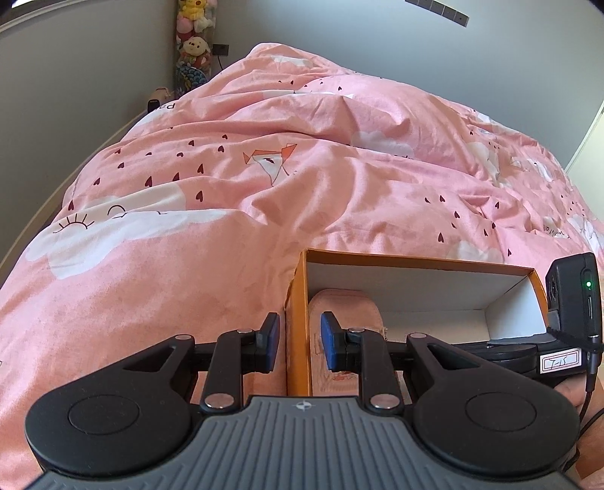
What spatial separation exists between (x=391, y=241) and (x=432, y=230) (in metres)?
0.071

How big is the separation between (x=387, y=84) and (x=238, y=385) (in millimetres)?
688

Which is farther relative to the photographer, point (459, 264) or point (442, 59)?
point (442, 59)

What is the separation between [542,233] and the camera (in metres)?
0.445

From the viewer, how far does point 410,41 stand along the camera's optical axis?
133.4 centimetres

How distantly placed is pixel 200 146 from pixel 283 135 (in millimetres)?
157

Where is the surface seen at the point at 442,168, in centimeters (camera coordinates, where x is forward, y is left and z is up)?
(51.0, -28.5, 17.1)

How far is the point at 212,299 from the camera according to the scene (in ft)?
0.689

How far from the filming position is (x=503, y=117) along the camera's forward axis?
152.1 cm

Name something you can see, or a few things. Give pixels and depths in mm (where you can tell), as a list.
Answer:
- orange box (298, 339)
- rumpled pink duvet (264, 170): 399 mm

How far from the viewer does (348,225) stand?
36.8 cm

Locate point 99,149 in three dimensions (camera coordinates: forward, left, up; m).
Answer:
(1.120, 1.070, 0.539)

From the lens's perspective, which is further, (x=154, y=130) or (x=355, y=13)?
(x=355, y=13)

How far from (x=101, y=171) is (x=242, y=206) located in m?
0.214

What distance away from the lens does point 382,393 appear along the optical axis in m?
0.062

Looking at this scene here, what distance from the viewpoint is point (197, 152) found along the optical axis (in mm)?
366

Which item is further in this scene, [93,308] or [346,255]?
[346,255]

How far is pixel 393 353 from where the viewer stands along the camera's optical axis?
0.092 metres
